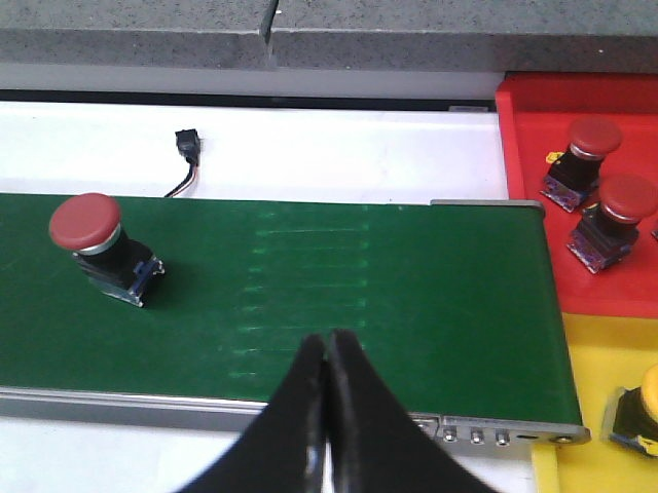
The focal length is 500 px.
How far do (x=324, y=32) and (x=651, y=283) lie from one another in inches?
13.06

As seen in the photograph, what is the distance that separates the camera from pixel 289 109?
528mm

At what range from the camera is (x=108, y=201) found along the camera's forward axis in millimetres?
288

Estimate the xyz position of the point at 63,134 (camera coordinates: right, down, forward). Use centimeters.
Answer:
(-27.1, -10.4, 52.8)

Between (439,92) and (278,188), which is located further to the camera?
(439,92)

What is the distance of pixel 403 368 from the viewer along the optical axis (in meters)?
0.297

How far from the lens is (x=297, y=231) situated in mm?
356

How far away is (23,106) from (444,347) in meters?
0.518

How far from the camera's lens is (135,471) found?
0.337 meters

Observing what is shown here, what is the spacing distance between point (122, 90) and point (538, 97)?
423 mm

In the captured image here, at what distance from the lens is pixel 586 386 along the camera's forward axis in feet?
1.141

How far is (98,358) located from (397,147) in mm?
316

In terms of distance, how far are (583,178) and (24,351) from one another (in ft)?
1.365

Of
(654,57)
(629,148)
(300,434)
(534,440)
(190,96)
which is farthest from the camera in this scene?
(190,96)

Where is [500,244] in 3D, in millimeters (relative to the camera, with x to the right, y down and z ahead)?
(117, 7, 339)

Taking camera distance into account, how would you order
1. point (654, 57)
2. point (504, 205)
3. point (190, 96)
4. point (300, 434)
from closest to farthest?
point (300, 434)
point (504, 205)
point (654, 57)
point (190, 96)

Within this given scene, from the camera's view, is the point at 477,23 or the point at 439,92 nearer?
the point at 477,23

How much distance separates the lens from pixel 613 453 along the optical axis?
0.322m

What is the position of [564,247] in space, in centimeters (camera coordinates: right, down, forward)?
(19.3, 1.0, 41.0)

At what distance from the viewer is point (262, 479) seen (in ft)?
0.204

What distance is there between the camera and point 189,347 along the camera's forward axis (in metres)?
0.313

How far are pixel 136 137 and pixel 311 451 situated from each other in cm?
50.4

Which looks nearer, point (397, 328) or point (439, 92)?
point (397, 328)
